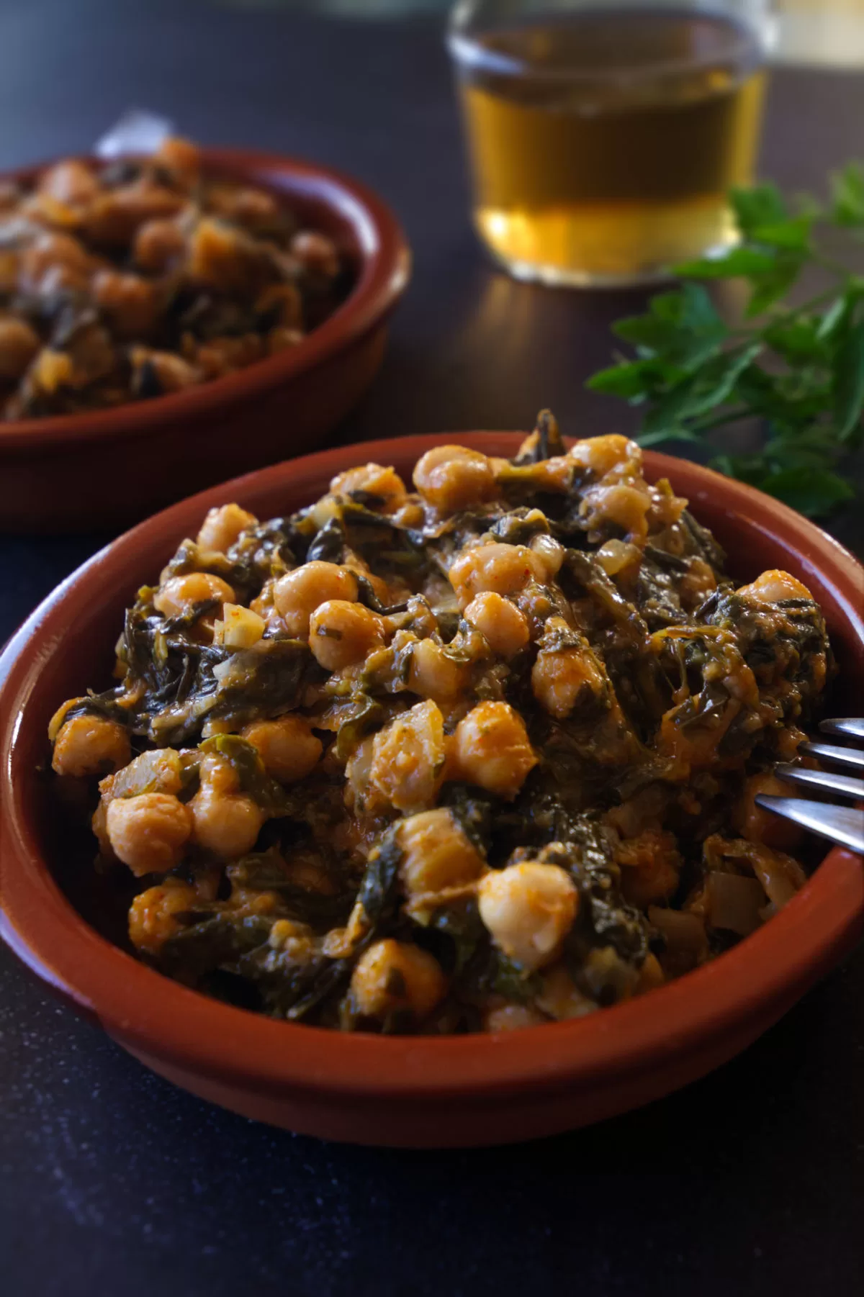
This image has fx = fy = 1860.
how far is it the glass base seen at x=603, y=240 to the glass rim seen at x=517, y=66 roughly 50 mm
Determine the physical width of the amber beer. roughly 77 mm
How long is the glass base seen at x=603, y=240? roughly 64 mm
